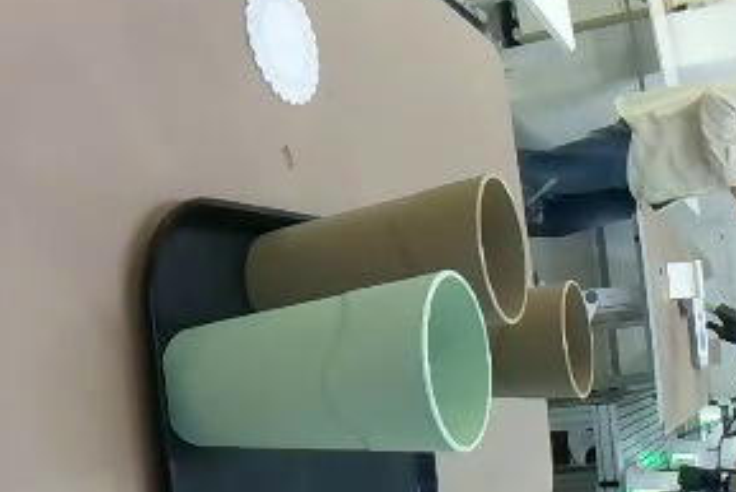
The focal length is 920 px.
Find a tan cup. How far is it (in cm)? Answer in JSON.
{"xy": [459, 228], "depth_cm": 48.6}
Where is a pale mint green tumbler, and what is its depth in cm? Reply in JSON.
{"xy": [380, 368], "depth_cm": 40.8}
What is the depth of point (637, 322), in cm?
275.3
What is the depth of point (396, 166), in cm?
79.0
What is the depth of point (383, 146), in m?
0.772
